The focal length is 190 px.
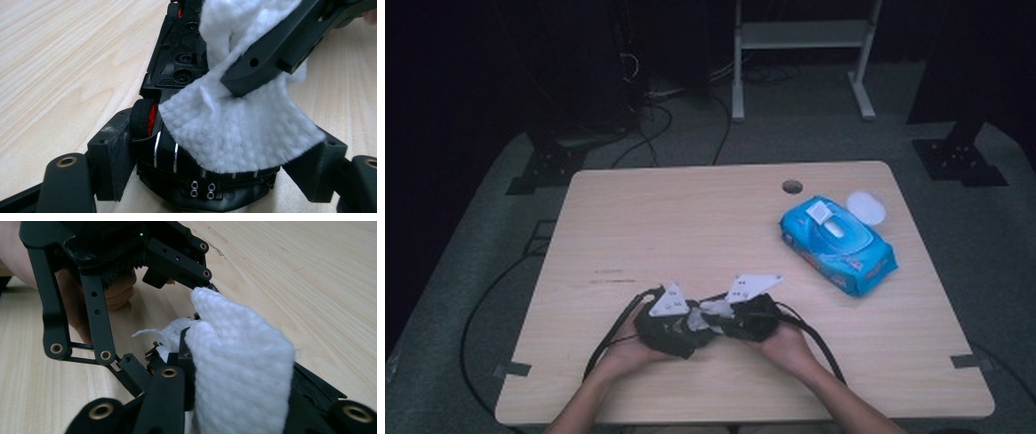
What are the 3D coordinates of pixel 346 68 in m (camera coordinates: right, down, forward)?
(0.119, -0.029, 0.144)

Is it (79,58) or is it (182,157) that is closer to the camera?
(182,157)

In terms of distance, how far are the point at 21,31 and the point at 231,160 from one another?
217 millimetres

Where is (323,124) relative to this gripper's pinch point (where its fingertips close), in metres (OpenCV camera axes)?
(0.074, 0.004, 0.006)

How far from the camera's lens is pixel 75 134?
0.389ft

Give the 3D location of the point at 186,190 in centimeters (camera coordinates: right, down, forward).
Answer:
(-0.1, 3.4, 7.7)

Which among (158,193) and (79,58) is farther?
(79,58)

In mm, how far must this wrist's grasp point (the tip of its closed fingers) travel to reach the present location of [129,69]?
73

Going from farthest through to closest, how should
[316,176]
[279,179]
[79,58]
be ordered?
[79,58] > [279,179] > [316,176]

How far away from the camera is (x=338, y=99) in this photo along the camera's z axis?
129 millimetres

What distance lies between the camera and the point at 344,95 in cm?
13.1

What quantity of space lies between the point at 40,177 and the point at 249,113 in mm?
115

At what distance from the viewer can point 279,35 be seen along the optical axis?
0.064 m

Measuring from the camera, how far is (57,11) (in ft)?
0.630

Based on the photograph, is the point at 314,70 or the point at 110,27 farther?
the point at 110,27

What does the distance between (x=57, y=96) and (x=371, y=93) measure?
0.218 metres

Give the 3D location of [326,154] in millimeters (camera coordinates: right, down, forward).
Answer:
(44, 16, 61)

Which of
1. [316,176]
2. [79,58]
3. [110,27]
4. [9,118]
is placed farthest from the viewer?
[110,27]

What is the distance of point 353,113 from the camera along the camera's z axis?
123 mm

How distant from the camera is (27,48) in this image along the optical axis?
16.3cm

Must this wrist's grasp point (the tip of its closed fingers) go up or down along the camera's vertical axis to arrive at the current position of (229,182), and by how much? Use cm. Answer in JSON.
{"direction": "down", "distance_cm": 2.2}

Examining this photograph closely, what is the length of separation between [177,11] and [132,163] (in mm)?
90

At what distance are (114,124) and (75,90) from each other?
0.082 meters

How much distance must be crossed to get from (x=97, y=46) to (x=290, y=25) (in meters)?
0.150

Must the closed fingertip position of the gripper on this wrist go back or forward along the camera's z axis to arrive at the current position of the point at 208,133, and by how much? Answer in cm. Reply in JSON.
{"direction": "back", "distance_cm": 4.2}

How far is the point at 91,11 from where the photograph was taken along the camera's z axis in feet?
0.625

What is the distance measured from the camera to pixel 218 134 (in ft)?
0.236
